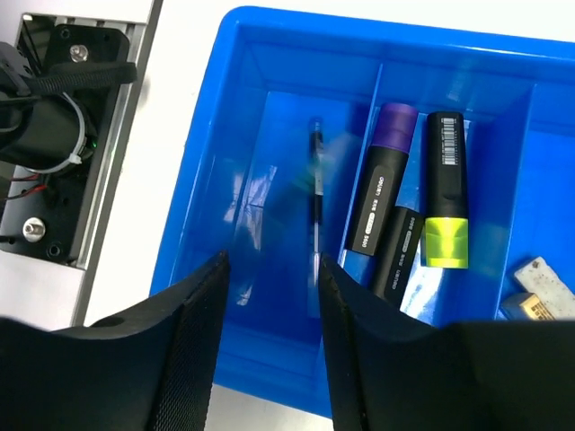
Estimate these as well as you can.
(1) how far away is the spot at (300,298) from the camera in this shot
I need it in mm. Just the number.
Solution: 249
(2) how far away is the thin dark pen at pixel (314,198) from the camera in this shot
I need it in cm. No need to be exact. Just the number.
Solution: 26
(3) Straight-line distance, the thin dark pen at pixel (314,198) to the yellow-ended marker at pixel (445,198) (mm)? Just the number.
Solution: 87
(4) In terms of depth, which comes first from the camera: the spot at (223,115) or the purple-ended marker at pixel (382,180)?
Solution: spot at (223,115)
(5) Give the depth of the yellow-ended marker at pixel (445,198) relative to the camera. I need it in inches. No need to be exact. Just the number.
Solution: 9
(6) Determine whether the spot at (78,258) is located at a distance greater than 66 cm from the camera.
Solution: no
